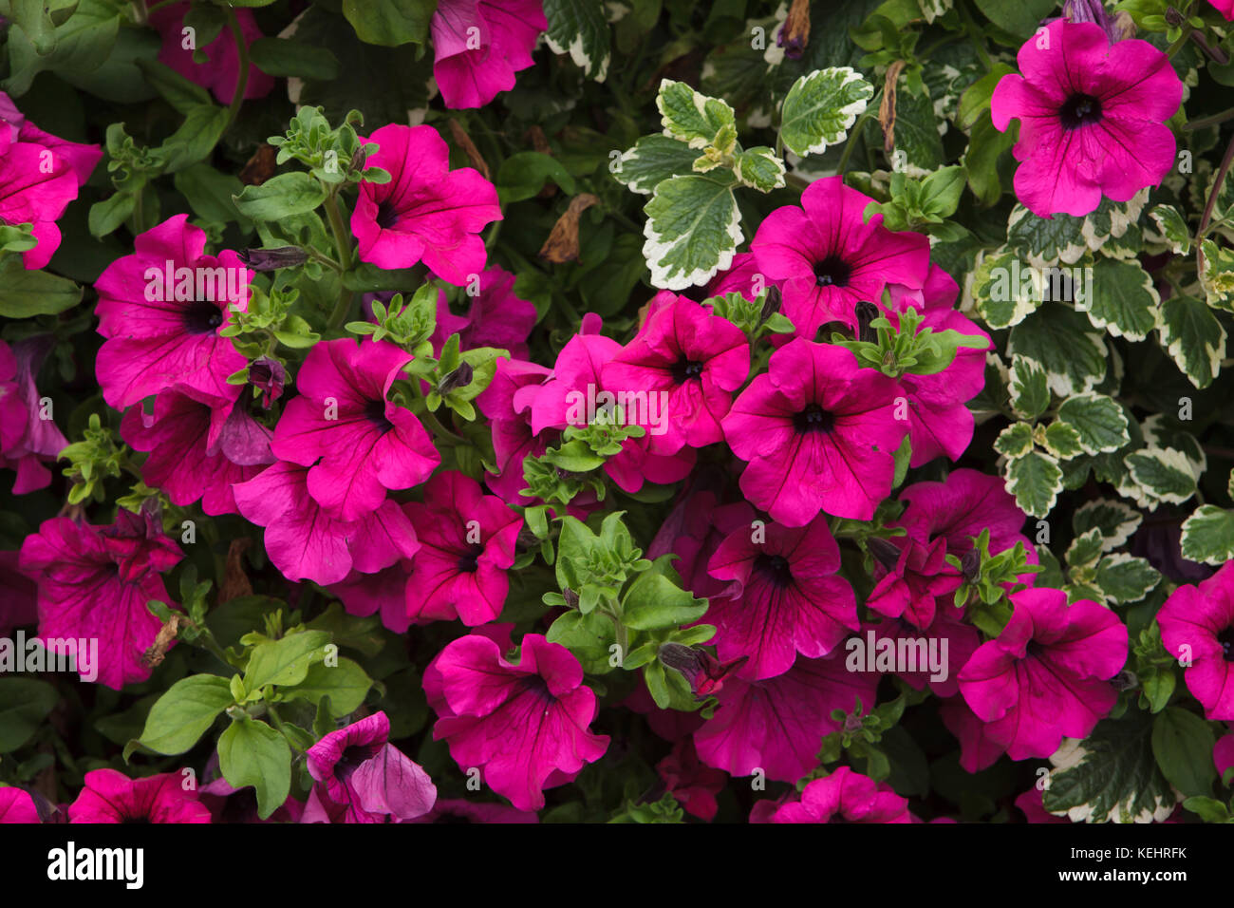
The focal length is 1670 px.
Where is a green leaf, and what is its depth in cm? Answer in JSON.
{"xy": [1112, 776], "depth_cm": 60.2}
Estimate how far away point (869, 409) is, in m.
0.522
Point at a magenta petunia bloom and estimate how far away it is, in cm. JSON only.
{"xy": [948, 385], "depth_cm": 54.4}
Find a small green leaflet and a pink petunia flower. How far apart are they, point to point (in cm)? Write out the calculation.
Small green leaflet: pixel (691, 229), depth ≈ 56.2 cm
Pink petunia flower: pixel (1086, 118), depth ≈ 55.1 cm
Difference across the image ≈ 13.5 cm
Depth difference = 56.2 − 55.1 = 1.1 cm
Straight-line distance = √(difference across the image² + depth difference²) = √(13.5² + 1.1²) = 13.5 cm
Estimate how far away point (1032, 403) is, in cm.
58.5
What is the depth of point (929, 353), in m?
0.516
